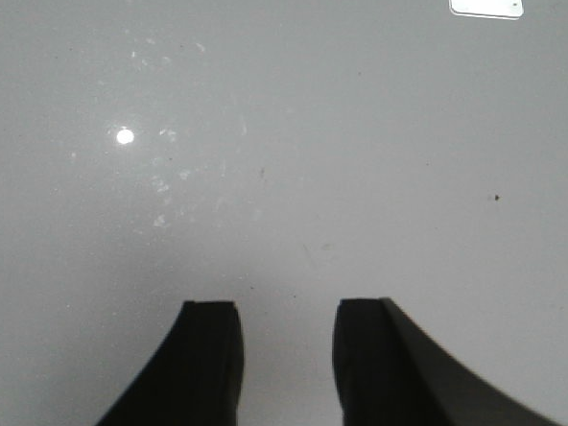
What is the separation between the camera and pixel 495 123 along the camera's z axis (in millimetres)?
329

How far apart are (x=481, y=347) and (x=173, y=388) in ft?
0.76

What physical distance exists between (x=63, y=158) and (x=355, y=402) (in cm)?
26.3

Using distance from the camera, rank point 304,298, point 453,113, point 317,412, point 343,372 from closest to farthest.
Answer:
1. point 343,372
2. point 317,412
3. point 304,298
4. point 453,113

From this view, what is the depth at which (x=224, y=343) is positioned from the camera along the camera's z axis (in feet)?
0.30

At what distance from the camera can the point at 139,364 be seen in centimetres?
25.0

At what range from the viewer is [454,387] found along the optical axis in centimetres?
7.7

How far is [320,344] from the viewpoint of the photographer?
0.859 ft

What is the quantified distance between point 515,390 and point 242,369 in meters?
0.21

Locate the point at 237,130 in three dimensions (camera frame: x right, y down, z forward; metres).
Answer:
(-0.031, -0.055, 0.310)

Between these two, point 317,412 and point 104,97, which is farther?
point 104,97

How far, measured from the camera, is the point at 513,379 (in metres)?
0.26

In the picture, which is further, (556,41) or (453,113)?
(556,41)

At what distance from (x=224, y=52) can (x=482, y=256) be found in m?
0.22

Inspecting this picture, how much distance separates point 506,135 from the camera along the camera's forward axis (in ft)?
1.07

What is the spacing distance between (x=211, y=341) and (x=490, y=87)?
0.32 meters

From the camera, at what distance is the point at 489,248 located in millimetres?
292

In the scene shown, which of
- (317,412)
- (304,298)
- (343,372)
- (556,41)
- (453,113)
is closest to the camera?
(343,372)

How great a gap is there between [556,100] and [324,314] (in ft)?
0.76

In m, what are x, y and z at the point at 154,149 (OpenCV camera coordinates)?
(-0.082, -0.041, 0.299)

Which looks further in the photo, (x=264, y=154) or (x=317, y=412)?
(x=264, y=154)

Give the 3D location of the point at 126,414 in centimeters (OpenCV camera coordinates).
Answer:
(-2.5, 3.2, 7.5)

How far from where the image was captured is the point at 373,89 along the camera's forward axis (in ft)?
1.09
